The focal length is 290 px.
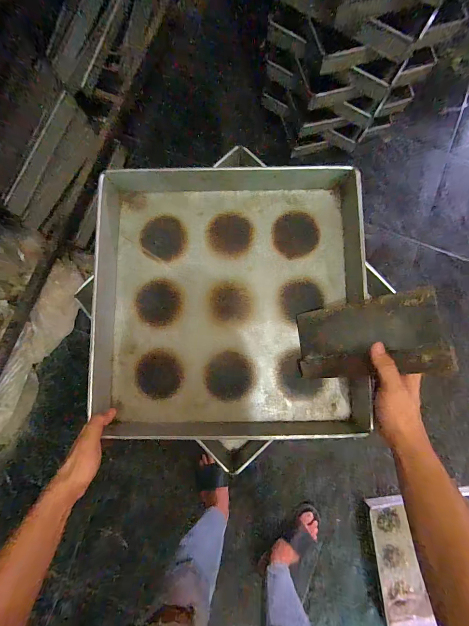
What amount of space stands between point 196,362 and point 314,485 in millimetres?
866

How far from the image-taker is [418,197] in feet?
3.997

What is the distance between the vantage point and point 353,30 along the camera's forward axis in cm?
81.0

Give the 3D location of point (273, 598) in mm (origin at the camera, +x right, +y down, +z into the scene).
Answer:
(102, 747, 767)

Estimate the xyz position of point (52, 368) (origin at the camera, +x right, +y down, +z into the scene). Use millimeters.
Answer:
(-671, 204, 1081)

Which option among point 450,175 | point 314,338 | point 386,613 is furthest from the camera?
point 450,175

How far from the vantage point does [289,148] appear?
43.63 inches

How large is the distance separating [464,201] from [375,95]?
0.660 m

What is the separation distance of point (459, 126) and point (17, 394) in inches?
78.18

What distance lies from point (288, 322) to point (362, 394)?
0.164 m

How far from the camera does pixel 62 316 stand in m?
1.064

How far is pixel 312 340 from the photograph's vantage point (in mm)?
484

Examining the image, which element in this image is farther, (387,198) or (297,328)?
(387,198)

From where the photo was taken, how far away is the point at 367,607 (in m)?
0.986

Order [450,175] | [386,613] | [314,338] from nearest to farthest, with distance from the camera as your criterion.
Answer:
[314,338]
[386,613]
[450,175]

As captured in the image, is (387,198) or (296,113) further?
(387,198)

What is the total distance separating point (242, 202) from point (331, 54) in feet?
2.402

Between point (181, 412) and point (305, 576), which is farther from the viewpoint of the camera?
point (305, 576)

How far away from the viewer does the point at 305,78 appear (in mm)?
940

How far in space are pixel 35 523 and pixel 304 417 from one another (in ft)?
1.242

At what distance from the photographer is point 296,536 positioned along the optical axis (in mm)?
1011

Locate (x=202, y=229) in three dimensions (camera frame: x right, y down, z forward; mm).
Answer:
(-56, -148, 517)

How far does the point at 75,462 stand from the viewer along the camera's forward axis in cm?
38.7
